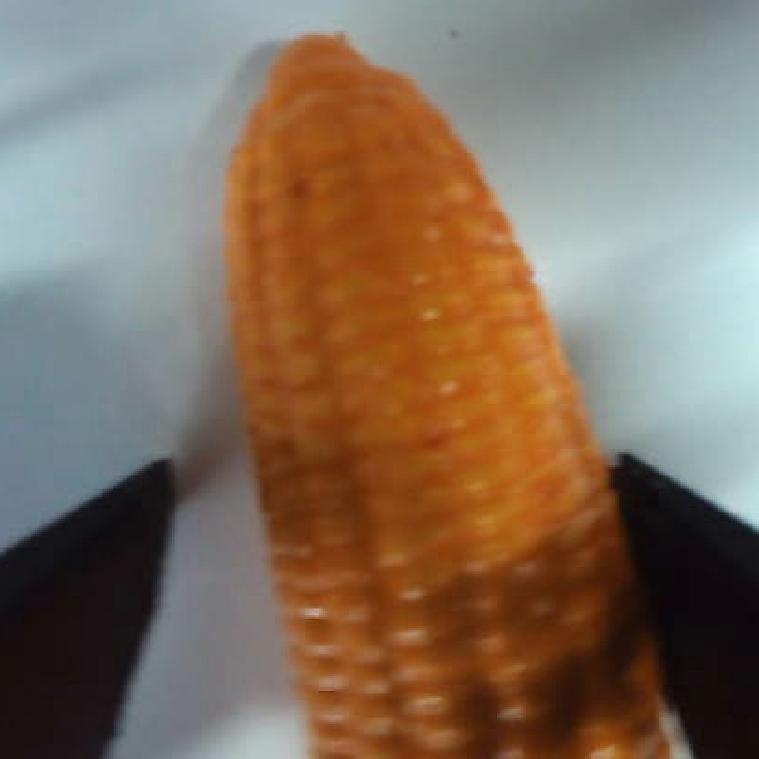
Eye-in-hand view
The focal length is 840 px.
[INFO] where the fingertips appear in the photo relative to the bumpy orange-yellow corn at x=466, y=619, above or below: above
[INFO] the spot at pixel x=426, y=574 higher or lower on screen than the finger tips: lower
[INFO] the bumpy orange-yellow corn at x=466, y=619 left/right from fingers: 8 mm to the right
